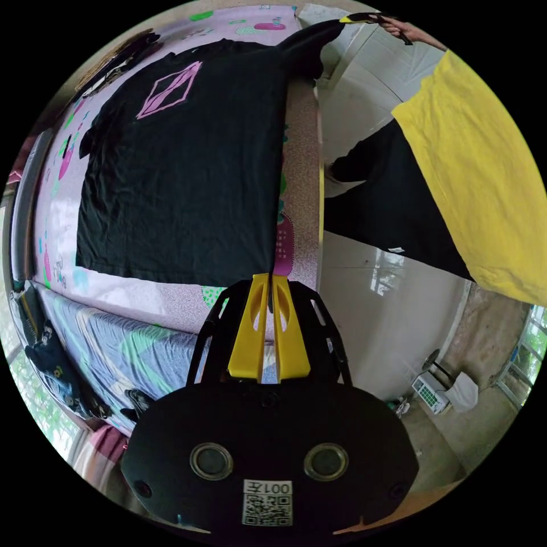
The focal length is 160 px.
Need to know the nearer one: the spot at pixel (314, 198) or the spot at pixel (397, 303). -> spot at pixel (314, 198)
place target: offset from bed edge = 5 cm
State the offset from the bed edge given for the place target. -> 5 cm
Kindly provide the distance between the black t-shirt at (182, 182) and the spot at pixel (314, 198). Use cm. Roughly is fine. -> 24
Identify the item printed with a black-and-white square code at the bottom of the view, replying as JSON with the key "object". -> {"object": "QR code label"}
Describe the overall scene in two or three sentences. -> A gripper with yellow jaws holds the edge of a dark garment that is spread over a surface with colourful patterned covering. To the right, a person dressed in yellow and black is next to the surface, and a hand holds another yellow-tipped tool at the garment's far end. A pale tiled floor shows on the right side of the wide, circular view.
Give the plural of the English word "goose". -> Geese
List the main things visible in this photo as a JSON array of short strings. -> ["black t-shirt with a pink design", "yellow-tipped gripper", "patterned bedding", "blue patterned fabric", "person in a yellow top", "tiled floor", "label with a QR code"]
